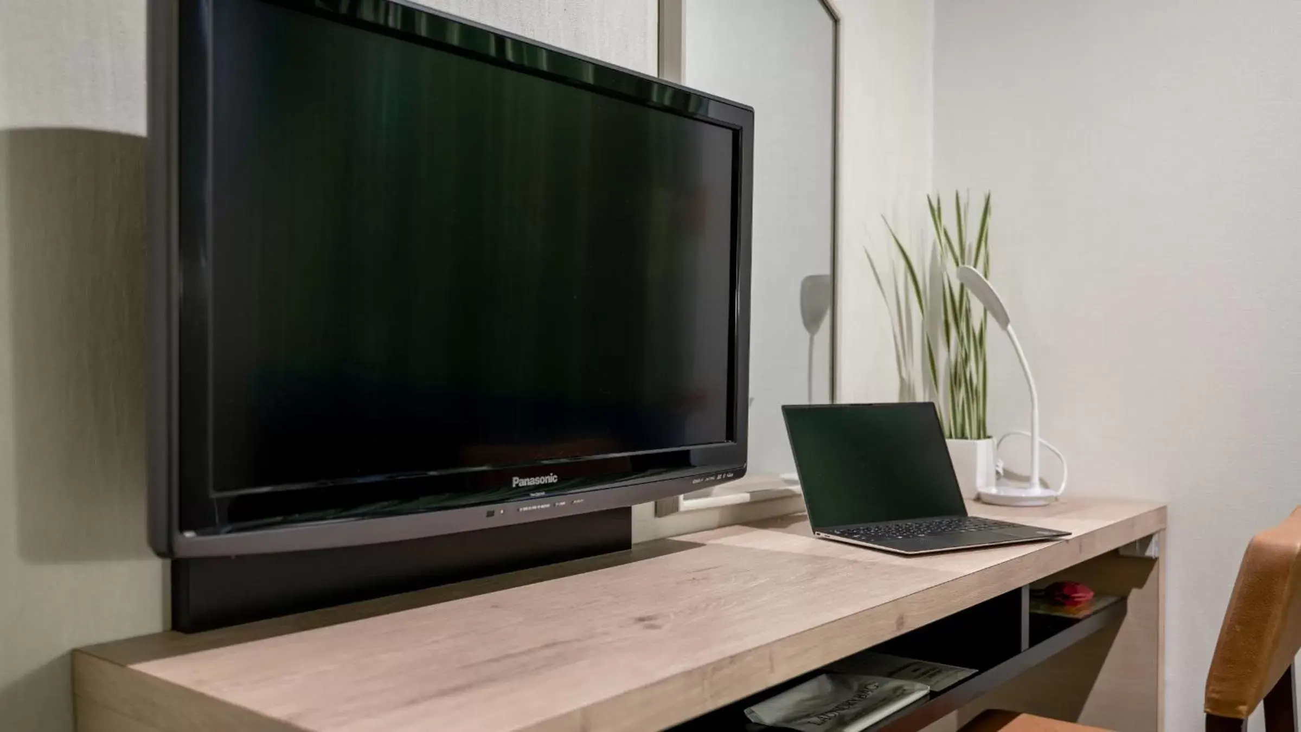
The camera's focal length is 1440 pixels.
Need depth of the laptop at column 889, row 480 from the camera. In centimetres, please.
200.9

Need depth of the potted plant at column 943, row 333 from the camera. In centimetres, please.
257.7

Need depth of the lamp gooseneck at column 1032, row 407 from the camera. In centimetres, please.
235.5

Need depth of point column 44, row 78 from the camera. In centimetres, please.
135.9

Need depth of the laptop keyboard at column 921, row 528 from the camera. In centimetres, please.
192.7

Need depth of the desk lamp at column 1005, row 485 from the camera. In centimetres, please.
240.8

